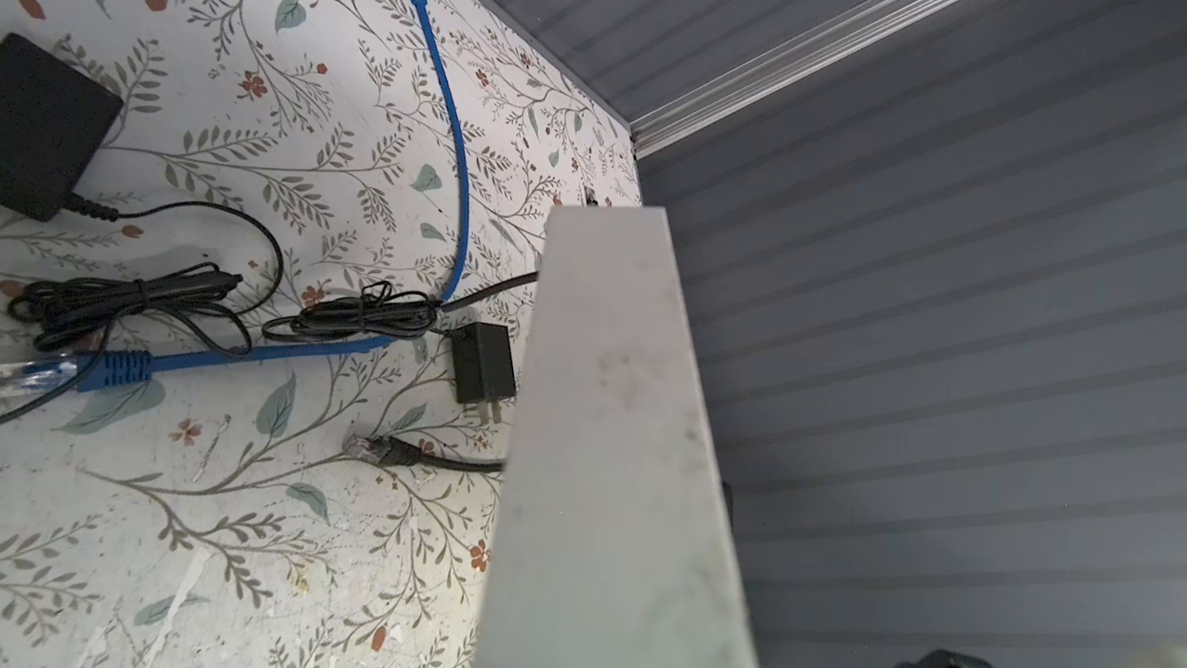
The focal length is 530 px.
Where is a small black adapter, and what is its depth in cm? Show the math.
Position in the image: (481, 341)
Edges: (478, 323), (487, 400)
Size in pixels = sqrt((487 - 478)^2 + (400 - 323)^2) = 78 px
True size: about 4.9 cm
Distance = focal length * true size / size in pixels = 530 * 4.9 / 78 = 33.3 cm
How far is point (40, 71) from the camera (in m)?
0.19
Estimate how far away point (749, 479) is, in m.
0.70
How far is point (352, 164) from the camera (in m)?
0.33
